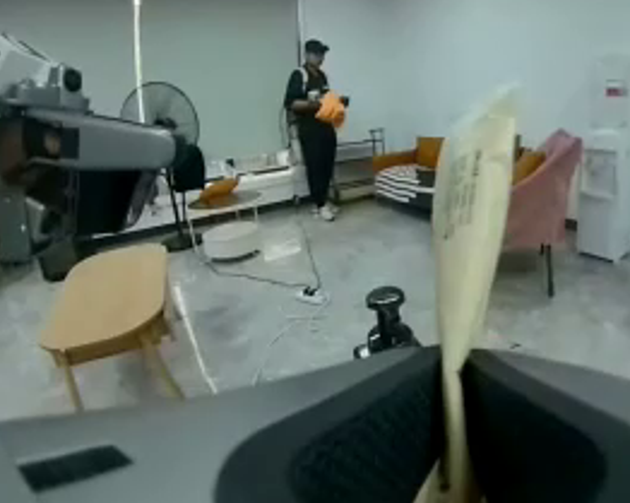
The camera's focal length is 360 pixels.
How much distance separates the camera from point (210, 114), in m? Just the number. 4.063
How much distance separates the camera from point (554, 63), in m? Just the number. 2.081
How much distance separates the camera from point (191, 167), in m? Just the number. 3.805
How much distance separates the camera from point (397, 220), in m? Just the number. 3.420
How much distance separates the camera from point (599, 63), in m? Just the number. 1.514
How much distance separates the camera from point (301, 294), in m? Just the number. 2.369
